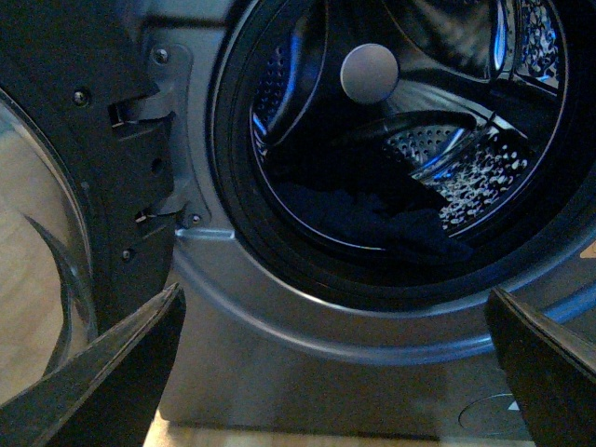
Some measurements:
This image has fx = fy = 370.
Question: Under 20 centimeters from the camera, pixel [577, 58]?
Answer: no

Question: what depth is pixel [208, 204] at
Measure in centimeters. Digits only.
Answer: 35.1

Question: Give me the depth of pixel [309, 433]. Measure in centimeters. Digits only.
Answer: 57.9

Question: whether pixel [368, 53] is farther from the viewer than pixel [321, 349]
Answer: yes

